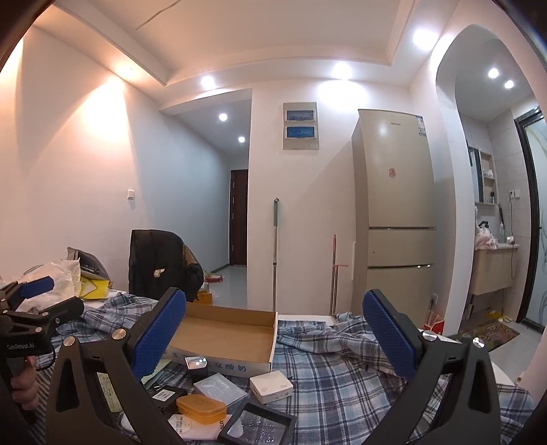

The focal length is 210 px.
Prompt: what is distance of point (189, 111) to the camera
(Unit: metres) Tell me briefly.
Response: Depth: 2.366 meters.

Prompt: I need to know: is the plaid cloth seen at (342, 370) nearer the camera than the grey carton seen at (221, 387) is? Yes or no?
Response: No

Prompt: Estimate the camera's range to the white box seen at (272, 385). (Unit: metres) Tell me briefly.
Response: Somewhere near 0.229 meters.

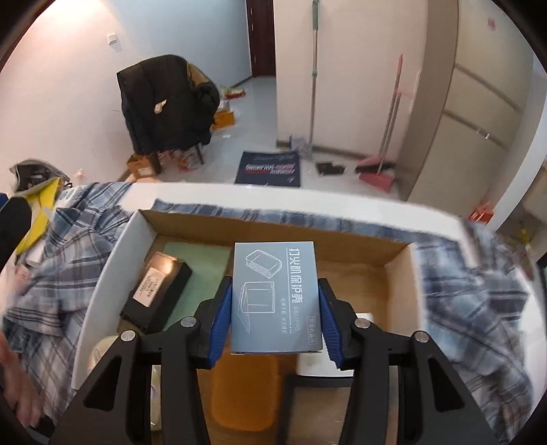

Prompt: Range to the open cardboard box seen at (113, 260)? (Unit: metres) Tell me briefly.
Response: Roughly 0.138 meters.

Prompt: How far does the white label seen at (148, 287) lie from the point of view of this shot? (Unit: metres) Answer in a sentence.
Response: That's 0.138 meters.

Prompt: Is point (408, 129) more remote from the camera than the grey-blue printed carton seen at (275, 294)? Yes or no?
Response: Yes

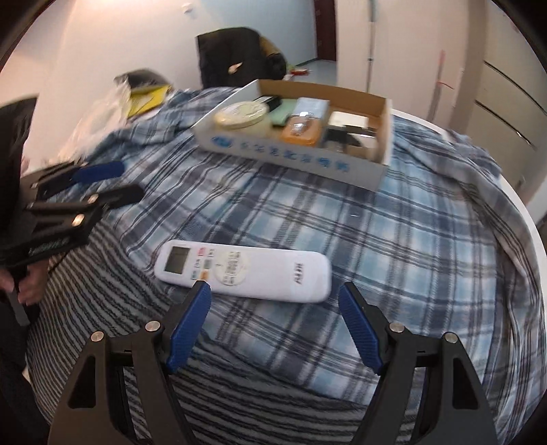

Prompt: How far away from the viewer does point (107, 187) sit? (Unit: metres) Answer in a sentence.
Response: Its depth is about 0.260 meters.

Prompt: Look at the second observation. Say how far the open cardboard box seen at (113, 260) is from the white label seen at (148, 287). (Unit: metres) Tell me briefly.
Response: Approximately 0.042 meters.

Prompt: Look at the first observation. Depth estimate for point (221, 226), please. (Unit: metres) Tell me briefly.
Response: Roughly 4.286 meters from the viewpoint.

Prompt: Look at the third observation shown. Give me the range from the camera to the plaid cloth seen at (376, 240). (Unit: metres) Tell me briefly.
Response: Somewhere near 0.171 meters.

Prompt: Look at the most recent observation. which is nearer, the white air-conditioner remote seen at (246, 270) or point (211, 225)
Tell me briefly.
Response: Looks like the white air-conditioner remote seen at (246, 270).

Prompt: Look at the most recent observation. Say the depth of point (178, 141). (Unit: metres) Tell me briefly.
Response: About 0.309 meters.

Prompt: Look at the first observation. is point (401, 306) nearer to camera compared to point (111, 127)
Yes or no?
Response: Yes

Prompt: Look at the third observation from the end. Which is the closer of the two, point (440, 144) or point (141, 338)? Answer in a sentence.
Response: Pretty sure it's point (141, 338).

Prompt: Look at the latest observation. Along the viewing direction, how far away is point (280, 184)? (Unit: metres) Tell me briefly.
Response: Looks like 0.219 meters.

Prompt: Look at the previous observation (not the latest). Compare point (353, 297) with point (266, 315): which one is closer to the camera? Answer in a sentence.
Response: Pretty sure it's point (266, 315).

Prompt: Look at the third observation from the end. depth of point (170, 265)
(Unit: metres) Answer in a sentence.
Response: Its depth is about 1.454 meters.

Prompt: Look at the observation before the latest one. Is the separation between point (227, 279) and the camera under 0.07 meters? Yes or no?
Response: No

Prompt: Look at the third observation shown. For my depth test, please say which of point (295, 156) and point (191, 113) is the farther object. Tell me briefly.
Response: Point (191, 113), by depth.

